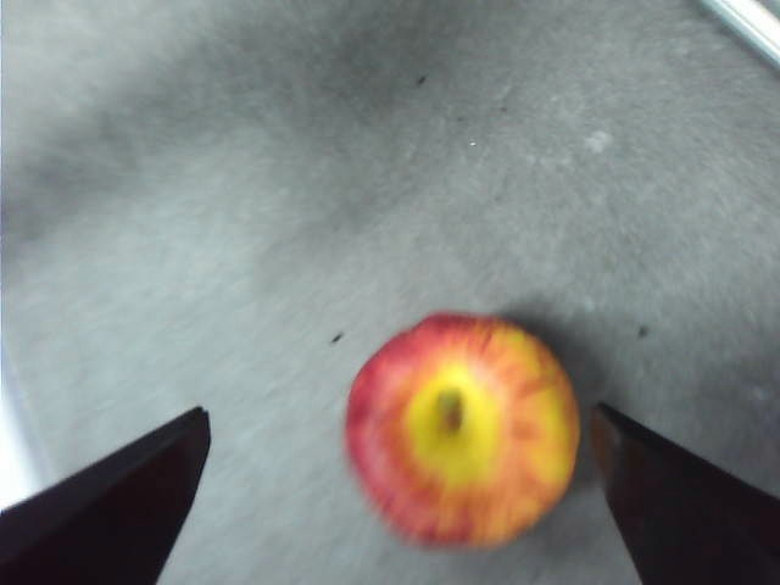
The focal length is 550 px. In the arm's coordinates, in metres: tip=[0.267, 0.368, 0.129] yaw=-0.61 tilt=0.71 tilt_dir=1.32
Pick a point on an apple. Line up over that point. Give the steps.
Apple: pixel (461, 432)
Where the gripper would land: (439, 429)
Gap right in the image ≈ 0.007 m
Gap up in the image ≈ -0.001 m
Image right, in the arm's axes = (cos(yaw), sin(yaw)) = (cos(-0.61), sin(-0.61)) = (0.820, -0.573)
Image up, in the arm's axes = (-sin(yaw), cos(yaw)) = (0.573, 0.820)
Move = gap right × image right + gap up × image up = 0.007 × (0.820, -0.573) + (-0.001) × (0.573, 0.820) = (0.005, -0.005) m
Target = tip + move = (0.267, 0.368) + (0.005, -0.005) = (0.272, 0.363) m
Distance to move = √(0.005² + (-0.005)²) = 0.007 m
Lined up already (within 0.02 m)? 0.007 < 0.02, so yes
